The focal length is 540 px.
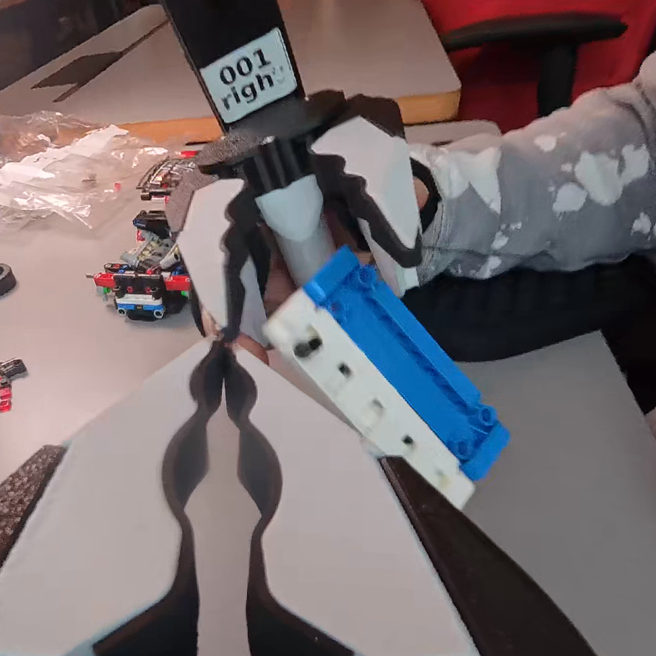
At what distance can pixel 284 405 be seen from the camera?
0.107 meters

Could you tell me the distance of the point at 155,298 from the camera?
0.407 metres

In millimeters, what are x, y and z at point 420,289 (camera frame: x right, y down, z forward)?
(60, -23, 409)

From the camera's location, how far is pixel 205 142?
745 mm

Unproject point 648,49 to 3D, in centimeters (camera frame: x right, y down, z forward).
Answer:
(49.4, -43.1, 106.2)

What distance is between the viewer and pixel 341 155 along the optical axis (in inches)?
8.50

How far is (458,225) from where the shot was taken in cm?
37.7

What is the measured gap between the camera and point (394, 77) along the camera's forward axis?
811 millimetres

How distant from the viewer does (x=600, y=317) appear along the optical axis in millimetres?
386

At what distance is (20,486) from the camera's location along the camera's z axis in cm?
7.8

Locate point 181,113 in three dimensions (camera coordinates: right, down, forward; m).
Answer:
(-0.206, -0.282, 0.755)

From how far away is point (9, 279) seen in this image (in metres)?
0.466

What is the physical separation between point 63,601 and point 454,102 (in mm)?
761
